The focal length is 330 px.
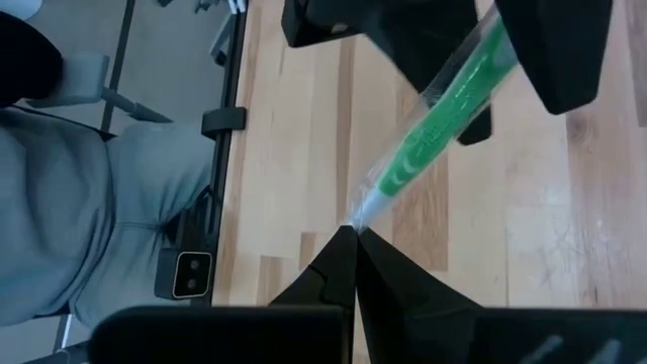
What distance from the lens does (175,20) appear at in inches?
66.08

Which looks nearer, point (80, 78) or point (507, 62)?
point (507, 62)

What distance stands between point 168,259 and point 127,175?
0.47 m

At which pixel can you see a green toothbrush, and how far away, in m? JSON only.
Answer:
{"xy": [445, 112], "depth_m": 0.098}

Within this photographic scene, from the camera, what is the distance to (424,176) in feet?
0.94

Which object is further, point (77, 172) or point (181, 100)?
point (181, 100)

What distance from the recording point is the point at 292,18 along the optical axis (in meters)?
0.15

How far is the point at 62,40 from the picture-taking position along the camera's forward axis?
6.708 ft

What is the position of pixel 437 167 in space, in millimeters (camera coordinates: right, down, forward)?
(99, -14, 285)

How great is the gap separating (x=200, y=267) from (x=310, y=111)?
19.4 cm

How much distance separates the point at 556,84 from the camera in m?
0.08

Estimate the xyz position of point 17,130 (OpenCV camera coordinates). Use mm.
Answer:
(-588, -101, 626)

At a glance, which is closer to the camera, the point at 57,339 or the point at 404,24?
the point at 404,24

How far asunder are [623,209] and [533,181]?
0.06 m

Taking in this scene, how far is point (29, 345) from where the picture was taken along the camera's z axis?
144.6 cm

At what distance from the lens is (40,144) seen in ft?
2.07

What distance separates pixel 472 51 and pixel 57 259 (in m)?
0.77

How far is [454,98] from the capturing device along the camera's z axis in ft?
0.32
